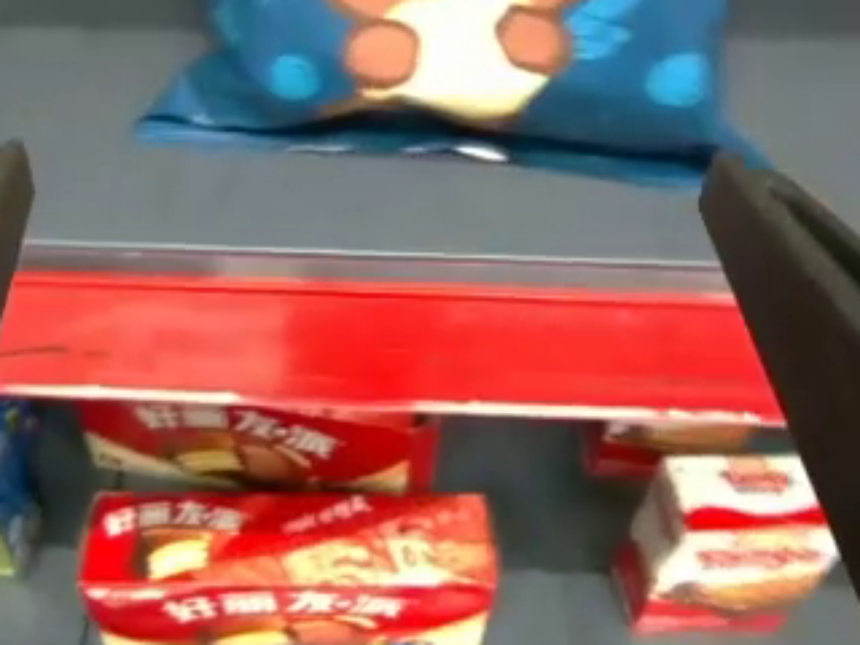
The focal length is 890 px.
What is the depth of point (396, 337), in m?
0.26
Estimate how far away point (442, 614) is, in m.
0.53
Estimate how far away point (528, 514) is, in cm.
62.8
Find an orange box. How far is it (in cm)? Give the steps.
Location: (227, 576)
Edges: (79, 575), (495, 579)
Span in pixels = sqrt((495 - 79)^2 + (579 - 575)^2) = 416 px
Physical span ≈ 24.3 cm
Distance from the camera = focal length * physical span / span in pixels = 890 * 24.3 / 416 = 52.0 cm
